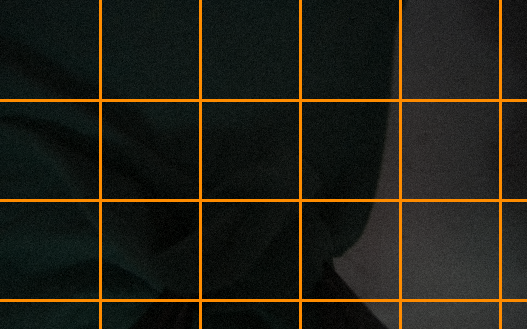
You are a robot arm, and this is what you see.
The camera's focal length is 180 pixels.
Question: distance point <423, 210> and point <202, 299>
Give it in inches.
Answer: 4.4 inches

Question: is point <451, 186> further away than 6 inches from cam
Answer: no

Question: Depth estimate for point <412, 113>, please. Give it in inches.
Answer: 3.5 inches

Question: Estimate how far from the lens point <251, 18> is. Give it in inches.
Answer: 3.2 inches

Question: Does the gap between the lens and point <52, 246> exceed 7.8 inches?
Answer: no

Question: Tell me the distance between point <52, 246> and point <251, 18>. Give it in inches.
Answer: 5.4 inches

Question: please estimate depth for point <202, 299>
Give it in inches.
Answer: 3.2 inches

